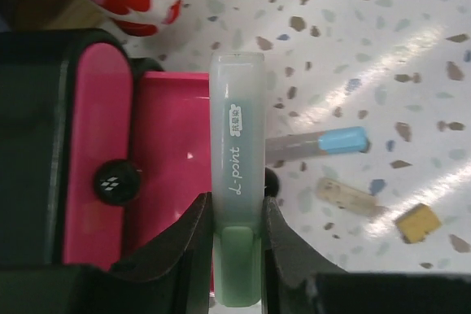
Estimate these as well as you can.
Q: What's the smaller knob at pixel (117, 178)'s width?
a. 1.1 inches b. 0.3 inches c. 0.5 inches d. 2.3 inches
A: a
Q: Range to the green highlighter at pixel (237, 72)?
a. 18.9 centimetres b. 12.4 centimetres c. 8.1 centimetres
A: b
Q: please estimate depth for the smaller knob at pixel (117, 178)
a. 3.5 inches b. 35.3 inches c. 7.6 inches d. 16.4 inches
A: c
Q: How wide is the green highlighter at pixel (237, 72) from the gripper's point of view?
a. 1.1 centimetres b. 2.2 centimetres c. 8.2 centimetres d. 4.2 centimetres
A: b
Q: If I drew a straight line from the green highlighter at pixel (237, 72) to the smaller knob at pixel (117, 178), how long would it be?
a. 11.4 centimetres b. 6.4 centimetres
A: a
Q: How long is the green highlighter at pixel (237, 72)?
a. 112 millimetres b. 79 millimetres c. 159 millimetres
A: a
